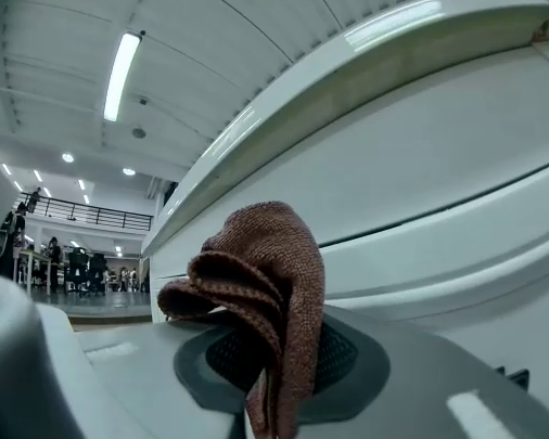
Operator: Find the cloth. Give the pixel, then the depth in millimeters. Answer 'absent' if you can't see it.
Robot: 271,265, 79 millimetres
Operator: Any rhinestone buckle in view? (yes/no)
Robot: no
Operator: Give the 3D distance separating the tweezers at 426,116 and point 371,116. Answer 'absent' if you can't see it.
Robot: absent
Operator: Point 226,99 — depth?
Robot: The distance from the camera to point 226,99 is 1962 millimetres.
